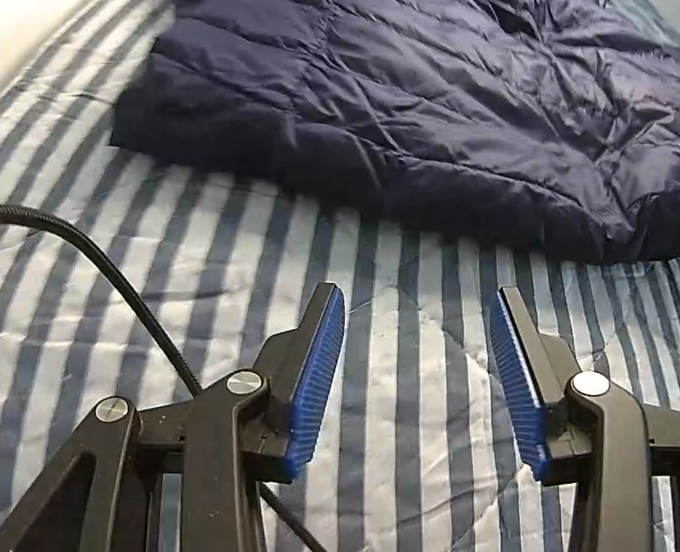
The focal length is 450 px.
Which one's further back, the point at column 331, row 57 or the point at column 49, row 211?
The point at column 331, row 57.

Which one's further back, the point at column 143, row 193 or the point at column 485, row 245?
The point at column 485, row 245.

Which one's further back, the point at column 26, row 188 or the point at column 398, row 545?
The point at column 26, row 188.

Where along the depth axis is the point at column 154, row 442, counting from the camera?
7.5 centimeters.

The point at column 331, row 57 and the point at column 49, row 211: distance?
17.4 centimeters.

